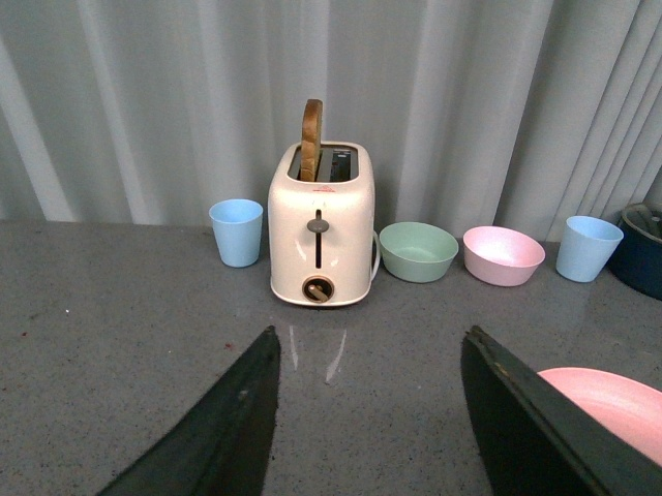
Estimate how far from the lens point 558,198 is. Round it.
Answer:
0.67 m from the camera.
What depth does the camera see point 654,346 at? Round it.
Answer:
It's 0.51 m away.
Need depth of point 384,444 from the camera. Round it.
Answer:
0.38 m or so.
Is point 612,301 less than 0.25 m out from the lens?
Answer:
no
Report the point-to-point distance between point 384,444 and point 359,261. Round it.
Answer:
About 0.21 m, straight-line.
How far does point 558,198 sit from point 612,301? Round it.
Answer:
My estimate is 0.18 m.
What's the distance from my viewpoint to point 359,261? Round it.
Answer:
Somewhere near 0.50 m.
